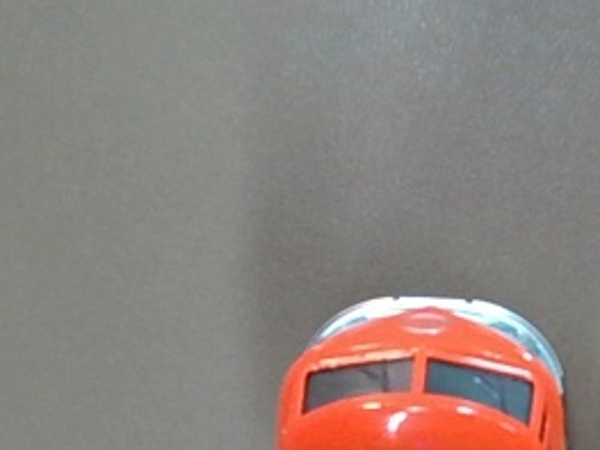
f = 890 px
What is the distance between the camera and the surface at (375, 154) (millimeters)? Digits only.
182

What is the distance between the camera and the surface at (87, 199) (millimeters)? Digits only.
196

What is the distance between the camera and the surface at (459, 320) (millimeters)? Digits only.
142

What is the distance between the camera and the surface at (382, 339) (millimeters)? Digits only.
139

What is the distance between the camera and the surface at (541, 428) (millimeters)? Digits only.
130

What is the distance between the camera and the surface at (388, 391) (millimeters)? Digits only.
132

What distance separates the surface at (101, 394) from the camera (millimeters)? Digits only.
195

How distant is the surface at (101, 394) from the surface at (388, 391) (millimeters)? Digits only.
84

